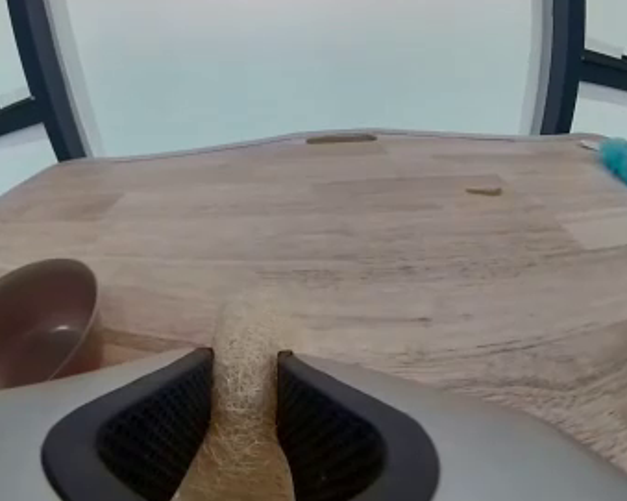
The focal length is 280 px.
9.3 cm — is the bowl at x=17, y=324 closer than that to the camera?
no
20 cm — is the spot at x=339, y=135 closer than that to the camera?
no
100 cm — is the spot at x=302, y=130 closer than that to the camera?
yes
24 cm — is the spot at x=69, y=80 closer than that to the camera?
no
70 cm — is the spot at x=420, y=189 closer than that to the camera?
yes
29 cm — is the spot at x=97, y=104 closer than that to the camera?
no
